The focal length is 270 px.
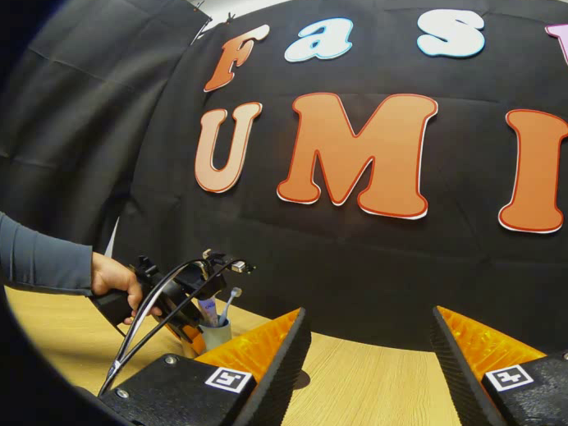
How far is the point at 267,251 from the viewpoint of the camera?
687 mm

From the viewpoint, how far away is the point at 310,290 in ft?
2.04

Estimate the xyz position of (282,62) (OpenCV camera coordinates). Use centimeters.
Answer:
(-4.2, -52.8, 70.9)

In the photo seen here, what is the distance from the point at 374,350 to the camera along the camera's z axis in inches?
20.67

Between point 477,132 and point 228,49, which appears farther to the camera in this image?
point 228,49

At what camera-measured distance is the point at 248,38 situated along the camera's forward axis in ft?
2.73

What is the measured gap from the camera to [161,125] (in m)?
0.94

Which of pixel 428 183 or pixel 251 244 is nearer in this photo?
pixel 428 183

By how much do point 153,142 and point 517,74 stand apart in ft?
3.99

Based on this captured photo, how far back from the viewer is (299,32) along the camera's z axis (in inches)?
27.76

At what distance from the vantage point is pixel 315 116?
0.61 m

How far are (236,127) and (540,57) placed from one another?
2.910ft

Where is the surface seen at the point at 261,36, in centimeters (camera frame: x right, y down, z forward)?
(-15.4, -74.4, 79.4)

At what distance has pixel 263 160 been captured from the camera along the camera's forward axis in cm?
69.5

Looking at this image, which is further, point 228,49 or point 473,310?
point 228,49

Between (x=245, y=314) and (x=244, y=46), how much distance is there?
3.480 ft

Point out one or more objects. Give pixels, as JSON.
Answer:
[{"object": "worktop", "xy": [365, 413]}]

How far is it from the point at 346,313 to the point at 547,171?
0.58 meters
